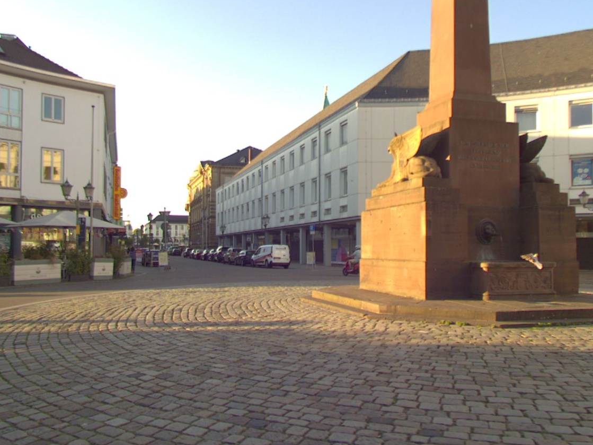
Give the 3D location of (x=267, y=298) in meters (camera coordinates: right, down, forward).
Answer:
(-0.77, 1.94, 13.92)

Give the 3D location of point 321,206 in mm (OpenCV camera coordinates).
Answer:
(2025, -1331, 44253)

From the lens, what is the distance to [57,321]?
34.1ft

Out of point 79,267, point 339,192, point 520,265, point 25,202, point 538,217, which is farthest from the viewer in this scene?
point 339,192

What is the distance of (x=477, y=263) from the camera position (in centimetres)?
1022

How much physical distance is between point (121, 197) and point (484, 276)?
52540 millimetres

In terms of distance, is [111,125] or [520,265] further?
[111,125]

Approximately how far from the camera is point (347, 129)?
39232 mm

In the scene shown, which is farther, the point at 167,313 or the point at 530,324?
the point at 167,313

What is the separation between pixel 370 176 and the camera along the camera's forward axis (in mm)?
37556

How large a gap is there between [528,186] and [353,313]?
15.8ft

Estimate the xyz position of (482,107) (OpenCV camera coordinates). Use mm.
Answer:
(3952, -2377, 11502)

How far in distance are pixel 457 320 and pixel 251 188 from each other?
6021cm

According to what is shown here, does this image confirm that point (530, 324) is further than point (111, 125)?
No

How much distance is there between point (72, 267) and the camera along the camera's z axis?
74.3 feet

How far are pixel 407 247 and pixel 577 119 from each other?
3544 cm

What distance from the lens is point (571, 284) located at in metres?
11.0

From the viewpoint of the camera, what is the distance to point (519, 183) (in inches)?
453

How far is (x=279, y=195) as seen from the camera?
56.2 metres

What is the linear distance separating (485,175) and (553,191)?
148cm

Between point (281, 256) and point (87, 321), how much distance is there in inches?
1186

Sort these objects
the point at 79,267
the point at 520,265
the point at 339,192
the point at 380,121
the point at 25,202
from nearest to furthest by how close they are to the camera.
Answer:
the point at 520,265 → the point at 79,267 → the point at 25,202 → the point at 380,121 → the point at 339,192

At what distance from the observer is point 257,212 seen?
213 feet
